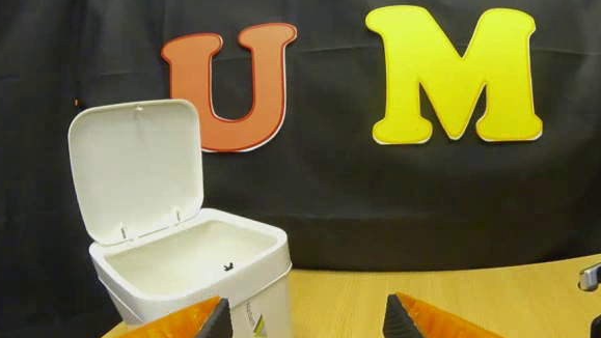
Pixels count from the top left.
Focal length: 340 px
Point column 132, row 47 is it farther from camera than point column 474, row 144?

yes

I need to know if point column 283, row 33 is closer than 40 centimeters to the camera.

no

From point column 474, row 144, how far is point column 161, row 30? Give it in centimetres.

roughly 77.8 centimeters

what is distance of point column 382, row 208 to the camera
Give it in centimetres.

roughly 67.0 centimeters

